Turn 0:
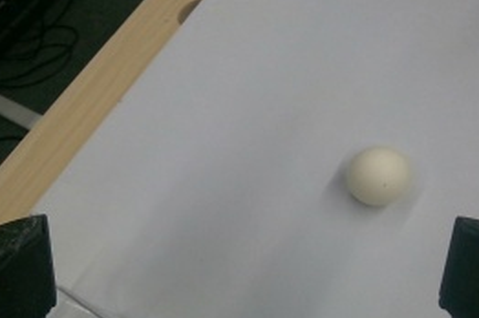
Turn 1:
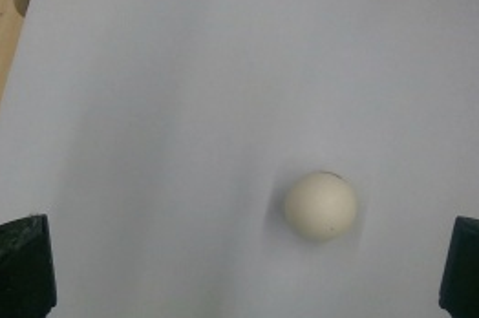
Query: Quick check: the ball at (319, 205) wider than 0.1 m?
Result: no
